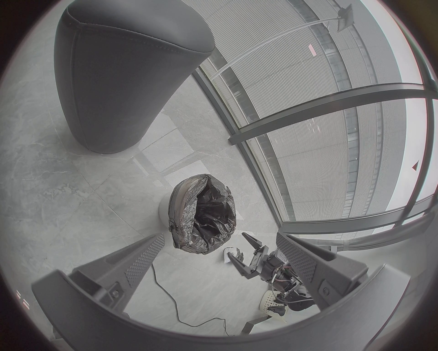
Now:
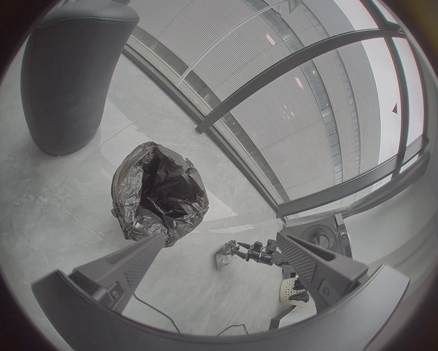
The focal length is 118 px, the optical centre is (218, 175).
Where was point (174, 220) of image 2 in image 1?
[212, 237]
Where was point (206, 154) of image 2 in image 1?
[233, 166]
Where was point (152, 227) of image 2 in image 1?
[198, 243]
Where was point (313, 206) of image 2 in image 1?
[314, 232]
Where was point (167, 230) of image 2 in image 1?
[207, 245]
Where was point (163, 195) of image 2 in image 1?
[200, 210]
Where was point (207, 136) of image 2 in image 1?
[237, 147]
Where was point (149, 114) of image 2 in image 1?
[191, 120]
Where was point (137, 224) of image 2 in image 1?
[191, 242]
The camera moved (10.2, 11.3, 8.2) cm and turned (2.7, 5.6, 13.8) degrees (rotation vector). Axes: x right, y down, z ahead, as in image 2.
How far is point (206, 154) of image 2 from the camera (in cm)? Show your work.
Same point in image 1: (233, 166)
Lens distortion: small
With the camera's turn undone = (233, 166) rotated by (-2.7, -5.6, -13.8) degrees = (220, 170)
Parallax in y = 170 − 154 = 16 px
Pixels from centre = 170 − 175 = -5 px
Depth = (focal length × move down − pixels from centre × move ahead) ÷ parallax = (118 × 11.3 − (-5) × 8.2) ÷ 16 = (1333.4 − (-41)) ÷ 16 = 1374.4 ÷ 16 = 85.9 cm
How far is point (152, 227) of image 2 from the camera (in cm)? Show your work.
Same point in image 1: (198, 243)
Lens distortion: too large to triangulate
Depth by eye ≈ 21.7 cm
